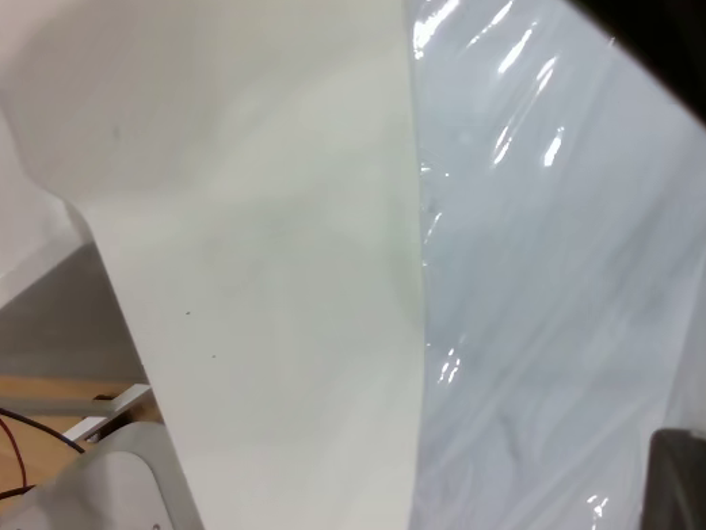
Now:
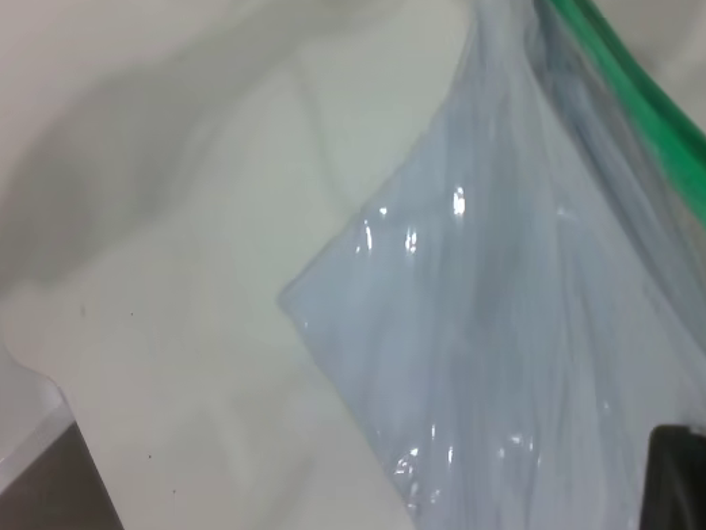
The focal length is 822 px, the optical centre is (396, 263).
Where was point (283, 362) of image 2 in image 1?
[356, 235]
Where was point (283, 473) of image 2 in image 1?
[343, 361]
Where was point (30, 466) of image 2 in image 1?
[33, 285]
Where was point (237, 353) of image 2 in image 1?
[301, 215]
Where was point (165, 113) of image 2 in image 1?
out of view
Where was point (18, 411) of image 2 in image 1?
[23, 225]
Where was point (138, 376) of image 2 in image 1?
[180, 223]
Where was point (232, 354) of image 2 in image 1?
[294, 216]
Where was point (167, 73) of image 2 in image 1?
out of view
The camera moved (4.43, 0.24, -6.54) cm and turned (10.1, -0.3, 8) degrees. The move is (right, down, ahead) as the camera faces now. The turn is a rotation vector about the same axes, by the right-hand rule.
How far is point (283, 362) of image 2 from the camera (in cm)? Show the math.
Same point in image 1: (356, 235)
Lens distortion: small
Corrected for the turn = (356, 235) rotated by (-10.1, 0.3, -8) degrees = (367, 386)
Disparity in x = 367 - 283 = 84 px
Pixels from centre = 367 - 396 = -29 px
Depth = (focal length * move right - pixels from centre * move ahead) / disparity = (822 * 4.43 - (-29) * (-6.54)) / 84 = (3641.46 - 189.66) / 84 = 3451.8 / 84 = 41.1 cm
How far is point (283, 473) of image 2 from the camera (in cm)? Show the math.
Same point in image 1: (343, 361)
Lens distortion: small
Corrected for the turn = (343, 361) rotated by (-10.1, 0.3, -8) degrees = (370, 519)
Disparity in x = 370 - 283 = 87 px
Pixels from centre = 370 - 396 = -26 px
Depth = (focal length * move right - pixels from centre * move ahead) / disparity = (822 * 4.43 - (-26) * (-6.54)) / 87 = (3641.46 - 170.04) / 87 = 3471.42 / 87 = 39.9 cm
